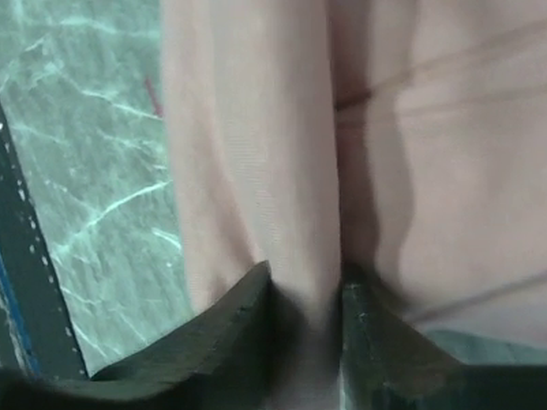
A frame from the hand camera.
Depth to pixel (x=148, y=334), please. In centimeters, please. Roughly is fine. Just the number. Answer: 25
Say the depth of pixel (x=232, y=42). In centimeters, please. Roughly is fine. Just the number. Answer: 13
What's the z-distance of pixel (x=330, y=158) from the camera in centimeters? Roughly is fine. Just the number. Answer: 13
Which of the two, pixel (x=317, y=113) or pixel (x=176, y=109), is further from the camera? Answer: pixel (x=176, y=109)
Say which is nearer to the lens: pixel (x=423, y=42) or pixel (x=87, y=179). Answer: pixel (x=423, y=42)
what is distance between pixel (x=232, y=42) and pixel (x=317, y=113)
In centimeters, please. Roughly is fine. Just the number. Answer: 3
